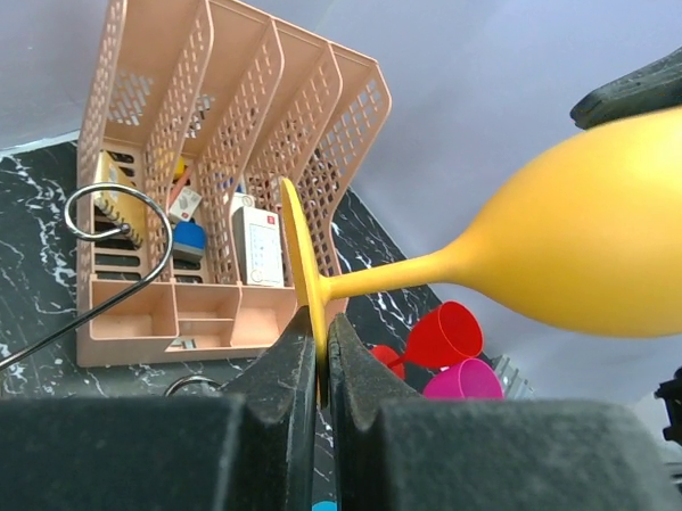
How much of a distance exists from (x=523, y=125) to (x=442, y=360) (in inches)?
16.05

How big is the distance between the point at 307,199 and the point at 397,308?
0.849 ft

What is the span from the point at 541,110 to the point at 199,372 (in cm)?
63.9

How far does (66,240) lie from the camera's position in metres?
0.526

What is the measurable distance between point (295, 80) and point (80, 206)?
315 mm

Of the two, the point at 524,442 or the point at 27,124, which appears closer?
the point at 524,442

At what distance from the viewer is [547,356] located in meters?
0.876

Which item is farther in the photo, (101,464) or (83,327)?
(83,327)

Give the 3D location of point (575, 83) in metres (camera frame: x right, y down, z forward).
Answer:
(0.350, -0.257, 0.674)

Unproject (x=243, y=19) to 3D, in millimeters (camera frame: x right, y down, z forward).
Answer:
(-111, -268, 505)

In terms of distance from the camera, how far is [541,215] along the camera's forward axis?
0.459 ft

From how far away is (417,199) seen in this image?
0.885 metres

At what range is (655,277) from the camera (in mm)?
128

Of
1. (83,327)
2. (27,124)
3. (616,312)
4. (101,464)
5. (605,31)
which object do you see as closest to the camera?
(101,464)

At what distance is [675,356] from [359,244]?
0.567m

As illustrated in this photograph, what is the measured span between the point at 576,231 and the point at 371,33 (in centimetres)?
77.9

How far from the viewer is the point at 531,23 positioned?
26.59 inches

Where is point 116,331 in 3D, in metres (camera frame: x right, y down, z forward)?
(-0.259, 0.088, 0.505)

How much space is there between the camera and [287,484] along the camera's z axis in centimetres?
5.7

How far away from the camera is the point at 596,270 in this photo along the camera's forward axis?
5.21 inches

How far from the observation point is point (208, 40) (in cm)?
44.4

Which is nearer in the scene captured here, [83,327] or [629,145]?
[629,145]

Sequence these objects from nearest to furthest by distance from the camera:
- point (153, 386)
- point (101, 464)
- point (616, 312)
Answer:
1. point (101, 464)
2. point (616, 312)
3. point (153, 386)
